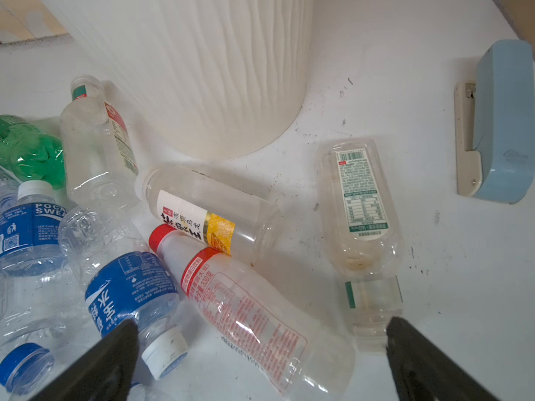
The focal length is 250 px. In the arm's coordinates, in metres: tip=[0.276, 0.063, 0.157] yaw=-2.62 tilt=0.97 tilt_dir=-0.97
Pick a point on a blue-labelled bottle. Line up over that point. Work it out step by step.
Blue-labelled bottle: at (129, 286)
Going straight down, the gripper lands at: (276, 334)
Error right in the image ≈ -0.116 m
Error up in the image ≈ 0.032 m
Image right, in the arm's axes = (cos(yaw), sin(yaw)) = (cos(-2.62), sin(-2.62)) = (-0.867, -0.498)
Image up, in the arm's axes = (-sin(yaw), cos(yaw)) = (0.498, -0.867)
Move = error right × image right + error up × image up = -0.116 × (-0.867, -0.498) + 0.032 × (0.498, -0.867) = (0.117, 0.030) m
Goal = tip + move = (0.276, 0.063) + (0.117, 0.030) = (0.393, 0.093) m
Distance to move = √(0.117² + 0.030²) = 0.121 m
Lined up already (within 0.02 m)? 0.121 ≥ 0.02, so no
